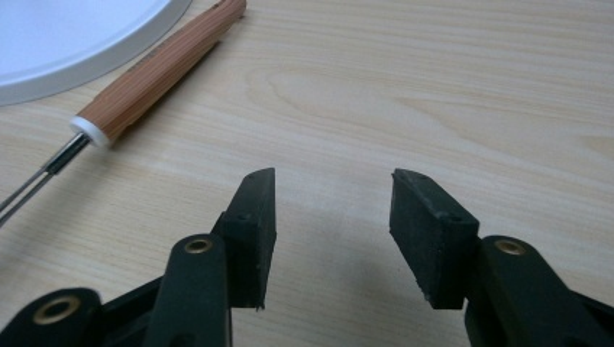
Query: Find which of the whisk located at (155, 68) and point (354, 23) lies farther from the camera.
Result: Point (354, 23)
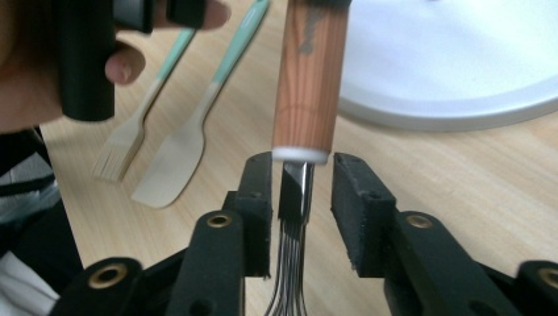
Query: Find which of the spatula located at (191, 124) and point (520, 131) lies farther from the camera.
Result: The spatula located at (191, 124)
